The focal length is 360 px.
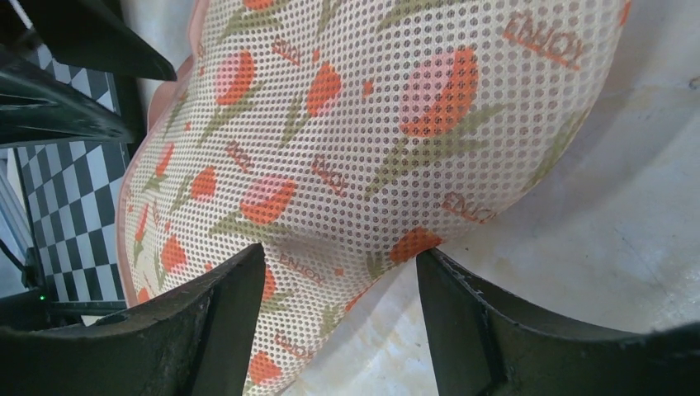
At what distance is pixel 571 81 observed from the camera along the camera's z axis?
4.08 inches

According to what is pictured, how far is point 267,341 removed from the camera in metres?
0.173

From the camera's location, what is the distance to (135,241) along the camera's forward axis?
0.221 m

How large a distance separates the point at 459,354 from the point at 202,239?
0.131 meters

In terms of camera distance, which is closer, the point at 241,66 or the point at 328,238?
the point at 328,238

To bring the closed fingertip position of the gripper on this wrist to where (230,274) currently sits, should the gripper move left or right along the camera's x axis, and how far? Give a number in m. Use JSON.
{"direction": "left", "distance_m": 0.031}

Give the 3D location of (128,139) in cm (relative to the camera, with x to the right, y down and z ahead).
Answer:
(-12.5, -3.5, 20.0)

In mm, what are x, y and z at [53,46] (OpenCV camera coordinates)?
(-180, -93, 214)

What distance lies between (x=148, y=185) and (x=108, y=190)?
140 millimetres

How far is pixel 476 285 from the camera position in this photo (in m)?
0.097

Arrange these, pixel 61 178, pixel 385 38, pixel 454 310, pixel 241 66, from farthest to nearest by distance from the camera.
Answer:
pixel 61 178, pixel 241 66, pixel 385 38, pixel 454 310

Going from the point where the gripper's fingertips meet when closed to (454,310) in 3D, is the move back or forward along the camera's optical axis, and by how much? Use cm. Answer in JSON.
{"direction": "back", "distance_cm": 5.1}

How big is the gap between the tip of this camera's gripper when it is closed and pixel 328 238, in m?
0.011

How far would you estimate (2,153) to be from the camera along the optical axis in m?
0.618

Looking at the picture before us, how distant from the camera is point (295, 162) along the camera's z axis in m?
0.149

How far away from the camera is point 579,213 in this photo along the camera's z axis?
13.3 cm

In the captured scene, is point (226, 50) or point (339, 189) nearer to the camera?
point (339, 189)

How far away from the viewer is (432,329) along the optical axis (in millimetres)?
123

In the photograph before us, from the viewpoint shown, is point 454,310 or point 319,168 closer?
point 454,310

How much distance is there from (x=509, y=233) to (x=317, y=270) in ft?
0.268

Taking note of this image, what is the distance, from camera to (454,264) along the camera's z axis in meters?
0.116

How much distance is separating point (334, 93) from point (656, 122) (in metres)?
0.112

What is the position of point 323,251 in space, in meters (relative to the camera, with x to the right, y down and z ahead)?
(-0.011, 0.020, 0.144)

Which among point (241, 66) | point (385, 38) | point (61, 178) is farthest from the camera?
point (61, 178)

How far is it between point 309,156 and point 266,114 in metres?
0.037

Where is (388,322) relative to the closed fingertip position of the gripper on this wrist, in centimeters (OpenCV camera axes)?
(2.4, 4.3, 3.8)

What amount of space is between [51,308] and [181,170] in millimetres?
431
